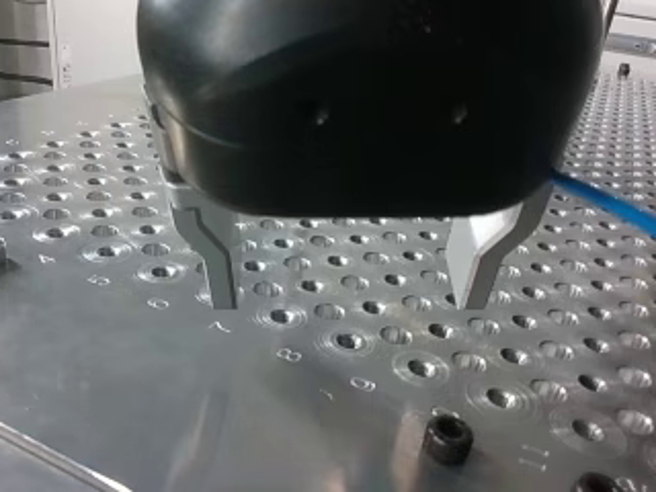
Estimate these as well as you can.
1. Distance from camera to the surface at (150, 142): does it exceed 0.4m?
Nope.
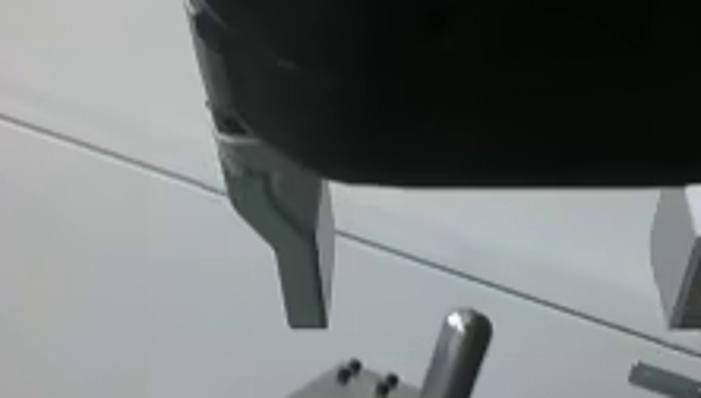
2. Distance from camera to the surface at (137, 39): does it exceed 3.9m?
Nope.
